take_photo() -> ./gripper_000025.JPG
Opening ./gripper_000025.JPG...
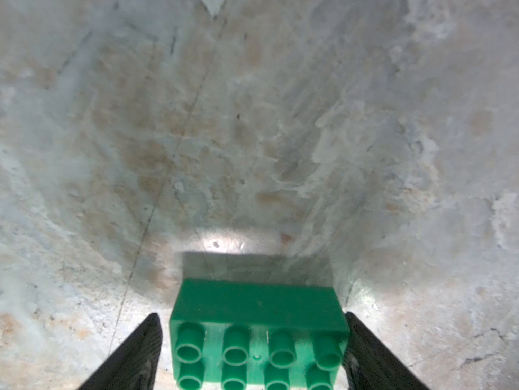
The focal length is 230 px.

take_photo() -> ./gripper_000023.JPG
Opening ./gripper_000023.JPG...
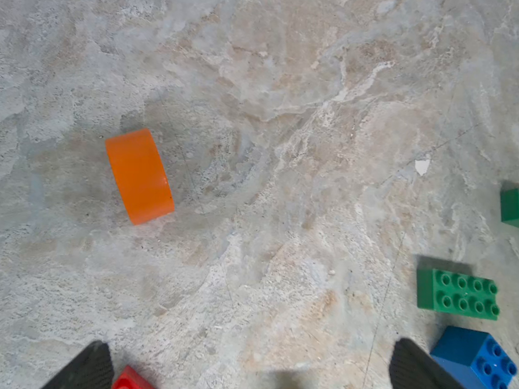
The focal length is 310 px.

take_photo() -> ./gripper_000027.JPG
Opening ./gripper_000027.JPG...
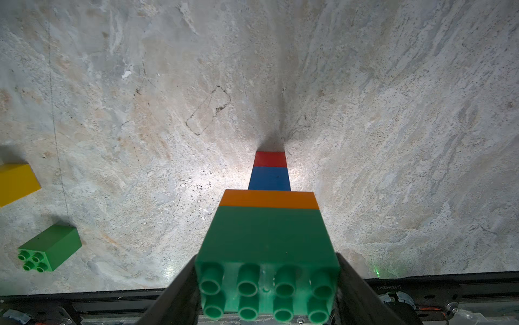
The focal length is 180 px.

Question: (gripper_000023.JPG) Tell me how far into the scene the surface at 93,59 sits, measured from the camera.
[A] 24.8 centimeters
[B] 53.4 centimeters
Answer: [A]

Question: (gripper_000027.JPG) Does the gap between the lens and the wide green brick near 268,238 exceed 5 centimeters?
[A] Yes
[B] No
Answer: [A]

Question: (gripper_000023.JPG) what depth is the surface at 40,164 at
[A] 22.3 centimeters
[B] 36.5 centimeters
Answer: [A]

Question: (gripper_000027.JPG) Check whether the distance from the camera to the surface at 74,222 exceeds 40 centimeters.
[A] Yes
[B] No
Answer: [B]

